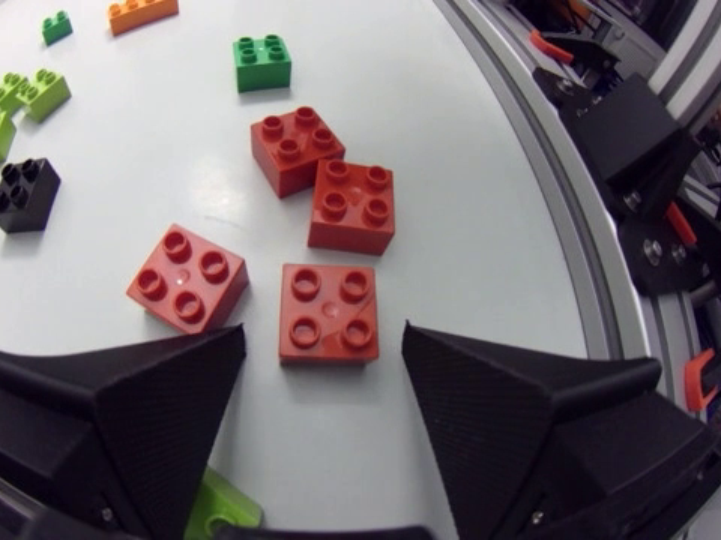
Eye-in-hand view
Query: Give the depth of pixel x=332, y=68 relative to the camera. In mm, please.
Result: 193mm
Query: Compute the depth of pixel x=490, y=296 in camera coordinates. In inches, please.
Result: 5.8in
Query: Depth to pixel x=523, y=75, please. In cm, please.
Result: 18.5cm
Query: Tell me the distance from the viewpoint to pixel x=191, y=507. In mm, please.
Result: 71mm
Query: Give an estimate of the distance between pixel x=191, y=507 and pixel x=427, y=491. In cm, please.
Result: 8.2cm
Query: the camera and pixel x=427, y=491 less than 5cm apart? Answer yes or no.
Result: No
